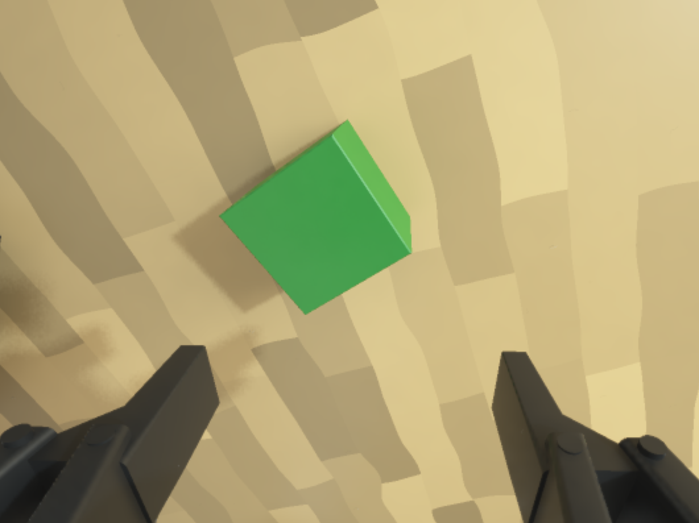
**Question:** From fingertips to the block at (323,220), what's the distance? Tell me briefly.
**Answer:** The fingertips are 7cm from the block at (323,220).

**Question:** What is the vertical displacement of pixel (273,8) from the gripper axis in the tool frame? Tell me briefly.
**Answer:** Move 9cm up.

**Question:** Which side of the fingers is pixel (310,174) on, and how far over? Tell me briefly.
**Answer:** Best guess: 2cm to the left.

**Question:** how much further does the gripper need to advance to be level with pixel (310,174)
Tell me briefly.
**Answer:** Still 7cm.

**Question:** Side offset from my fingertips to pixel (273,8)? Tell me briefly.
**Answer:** 4cm to the left, roughly.

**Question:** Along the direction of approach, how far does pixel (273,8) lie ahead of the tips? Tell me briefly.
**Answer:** Around 11cm to go.

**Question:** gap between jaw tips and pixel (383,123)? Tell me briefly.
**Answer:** Looks like 12cm.

